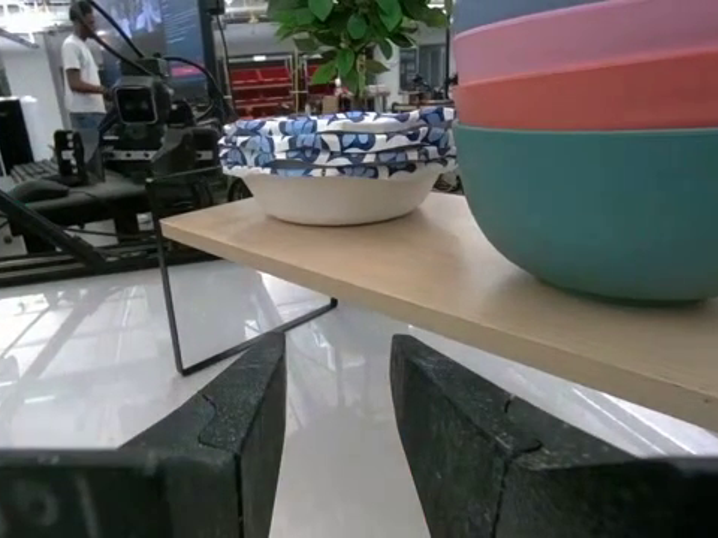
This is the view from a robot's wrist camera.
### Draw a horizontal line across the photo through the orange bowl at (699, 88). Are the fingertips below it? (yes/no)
yes

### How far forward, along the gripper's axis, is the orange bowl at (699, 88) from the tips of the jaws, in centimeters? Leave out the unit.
4.3

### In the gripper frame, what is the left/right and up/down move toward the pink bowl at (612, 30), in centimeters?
right by 7.8 and up by 7.2

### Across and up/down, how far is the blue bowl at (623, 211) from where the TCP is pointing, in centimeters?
right by 9.6 and up by 1.9

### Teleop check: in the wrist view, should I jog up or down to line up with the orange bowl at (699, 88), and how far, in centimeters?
up by 5.7

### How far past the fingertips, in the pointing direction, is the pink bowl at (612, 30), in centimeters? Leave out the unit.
5.3

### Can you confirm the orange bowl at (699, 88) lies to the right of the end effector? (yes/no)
yes

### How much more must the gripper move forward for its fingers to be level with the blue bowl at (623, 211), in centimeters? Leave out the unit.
5.8

